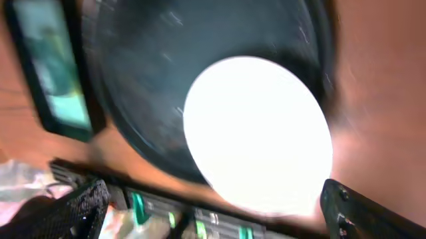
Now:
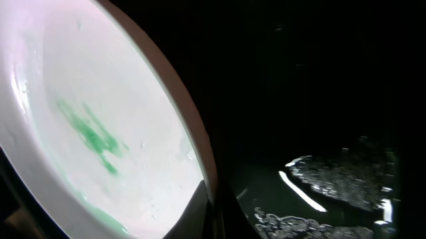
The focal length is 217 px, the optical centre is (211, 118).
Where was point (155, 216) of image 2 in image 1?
[212, 93]
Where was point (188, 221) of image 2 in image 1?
on the gripper
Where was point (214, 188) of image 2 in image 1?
on the gripper
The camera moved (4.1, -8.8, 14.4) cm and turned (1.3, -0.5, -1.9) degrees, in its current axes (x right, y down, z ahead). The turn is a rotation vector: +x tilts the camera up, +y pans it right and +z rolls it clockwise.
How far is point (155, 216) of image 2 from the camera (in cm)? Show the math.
Match in image 1: (212, 93)
Lens distortion: small
Without the rotation = (212, 93) rotated by (-1.3, 0.5, 1.9) degrees = (215, 98)
Disparity in y = 98 - 216 = -118 px
Pixels from centre = 98 - 118 = -20 px
Depth = (focal length * move down - pixels from centre * move ahead) / disparity = (217 * (-8.8) - (-20) * 14.4) / (-118) = (-1909.6 - (-288)) / (-118) = -1621.6 / (-118) = 13.7 cm
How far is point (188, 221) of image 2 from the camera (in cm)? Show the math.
Match in image 1: it moves with the camera, so can't triangulate
Depth ~ 6.1 cm
